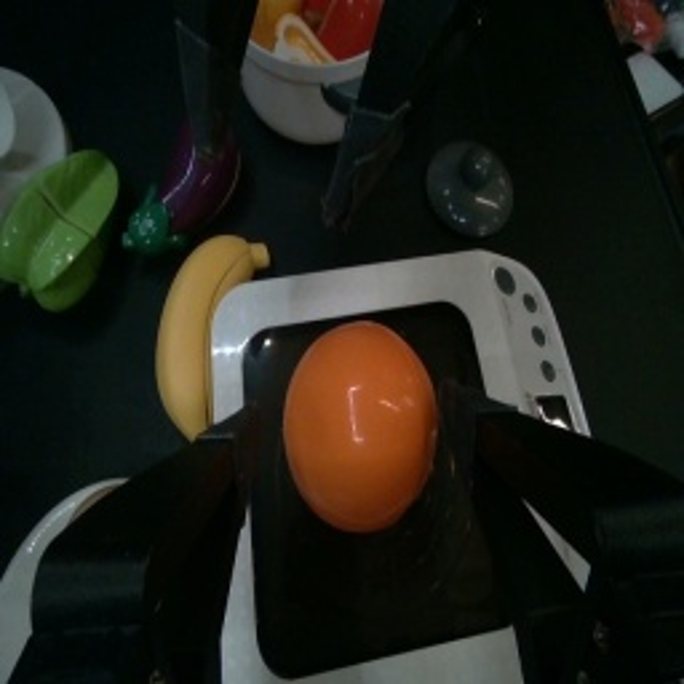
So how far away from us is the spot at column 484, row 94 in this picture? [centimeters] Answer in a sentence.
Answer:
The spot at column 484, row 94 is at a depth of 26.8 centimeters.
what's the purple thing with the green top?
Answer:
it's a toy eggplant.
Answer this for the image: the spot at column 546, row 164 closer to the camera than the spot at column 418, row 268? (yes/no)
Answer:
No.
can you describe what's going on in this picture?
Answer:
a gripper's dark fingers are on either side of a shiny orange egg-shaped object, over a white-framed toy stove with a black top. around it on a dark surface are toy foods like a banana, an eggplant and a green ridged piece, plus a grey lid. at the top there's a white pot with colorful things inside, and another pair of dark gripper fingers reaches in nearby.
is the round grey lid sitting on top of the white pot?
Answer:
no, it's off to the side
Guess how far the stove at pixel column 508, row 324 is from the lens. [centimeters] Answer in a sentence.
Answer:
The distance between the lens and the stove at pixel column 508, row 324 is 19.2 centimeters.
